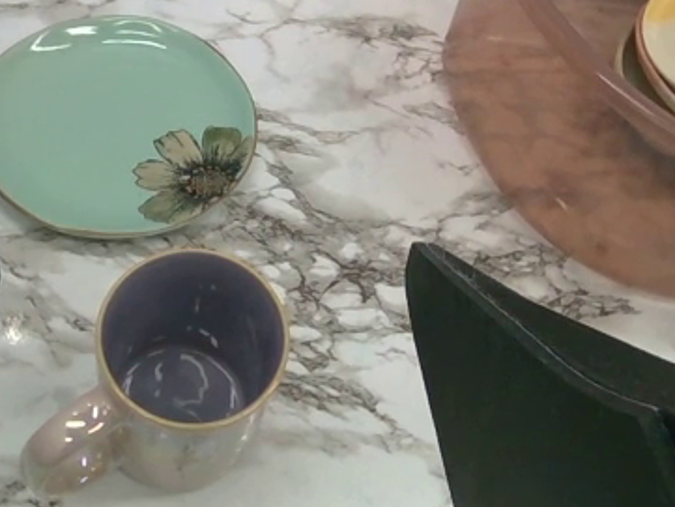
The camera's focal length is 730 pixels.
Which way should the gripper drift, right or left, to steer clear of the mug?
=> right
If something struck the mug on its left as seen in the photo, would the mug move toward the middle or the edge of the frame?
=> the middle
